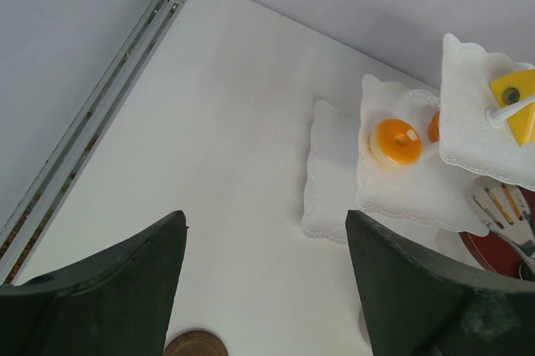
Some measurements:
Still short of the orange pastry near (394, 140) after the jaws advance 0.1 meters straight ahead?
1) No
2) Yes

2)

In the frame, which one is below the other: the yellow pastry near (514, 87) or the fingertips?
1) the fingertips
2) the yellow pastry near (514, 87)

1)

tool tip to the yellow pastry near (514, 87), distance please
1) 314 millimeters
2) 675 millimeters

1)

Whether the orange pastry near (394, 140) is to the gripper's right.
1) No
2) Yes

2)

